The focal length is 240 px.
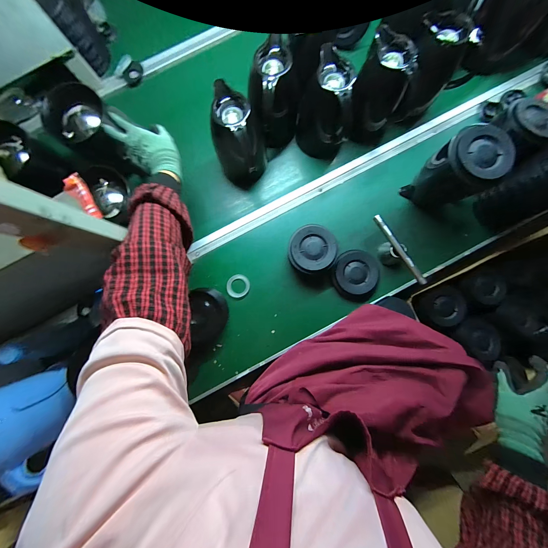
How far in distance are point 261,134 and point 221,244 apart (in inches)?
11.02

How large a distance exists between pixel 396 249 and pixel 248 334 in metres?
0.42

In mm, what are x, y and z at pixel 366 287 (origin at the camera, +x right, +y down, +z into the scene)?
(234, 35, 600)

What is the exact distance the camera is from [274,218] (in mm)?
637

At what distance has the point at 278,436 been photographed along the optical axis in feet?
0.86

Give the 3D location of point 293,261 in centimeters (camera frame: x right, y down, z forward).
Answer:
(4.7, -2.9, 57.7)

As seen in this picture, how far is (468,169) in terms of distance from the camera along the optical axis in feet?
1.45

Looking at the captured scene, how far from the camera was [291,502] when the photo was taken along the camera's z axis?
0.19m

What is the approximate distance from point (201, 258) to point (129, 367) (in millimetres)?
432

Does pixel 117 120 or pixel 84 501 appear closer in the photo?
pixel 84 501

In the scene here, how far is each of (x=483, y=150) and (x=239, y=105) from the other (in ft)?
1.57

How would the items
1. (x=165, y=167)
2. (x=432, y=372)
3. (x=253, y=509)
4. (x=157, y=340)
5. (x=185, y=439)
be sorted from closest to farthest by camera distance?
(x=253, y=509)
(x=185, y=439)
(x=157, y=340)
(x=165, y=167)
(x=432, y=372)

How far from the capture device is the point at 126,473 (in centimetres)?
16.0

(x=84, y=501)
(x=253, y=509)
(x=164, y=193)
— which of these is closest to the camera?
(x=84, y=501)

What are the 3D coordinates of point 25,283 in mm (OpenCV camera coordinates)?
(-437, 16, 417)

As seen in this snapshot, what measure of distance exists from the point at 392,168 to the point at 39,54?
0.87m

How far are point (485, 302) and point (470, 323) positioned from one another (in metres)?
0.07

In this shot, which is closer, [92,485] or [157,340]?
[92,485]

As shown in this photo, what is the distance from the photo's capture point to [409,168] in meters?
0.64

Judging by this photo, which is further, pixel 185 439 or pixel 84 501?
pixel 185 439

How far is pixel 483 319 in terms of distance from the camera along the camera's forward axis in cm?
66.5

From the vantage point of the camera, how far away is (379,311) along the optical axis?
0.54 metres

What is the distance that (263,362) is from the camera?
2.010 feet
